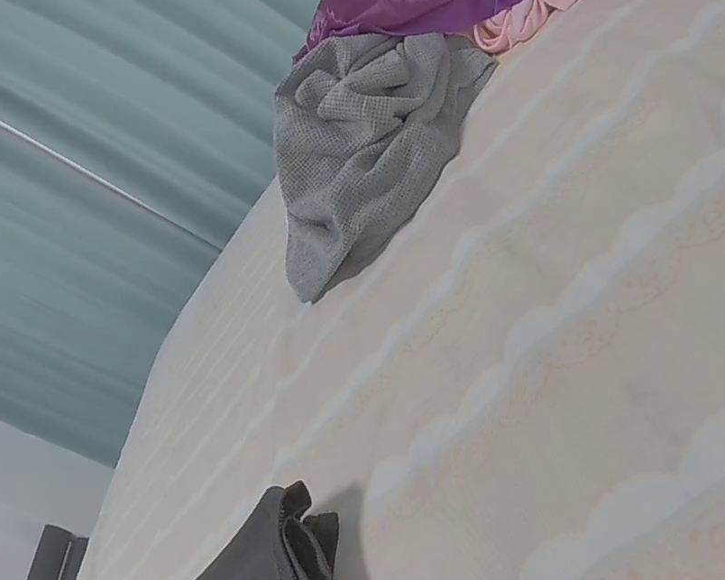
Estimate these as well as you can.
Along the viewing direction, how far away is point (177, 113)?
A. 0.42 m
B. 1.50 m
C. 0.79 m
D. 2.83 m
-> B.
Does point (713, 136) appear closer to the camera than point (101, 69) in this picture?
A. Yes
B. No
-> A.
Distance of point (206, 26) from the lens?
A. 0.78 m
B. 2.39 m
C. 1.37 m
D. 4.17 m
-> C.
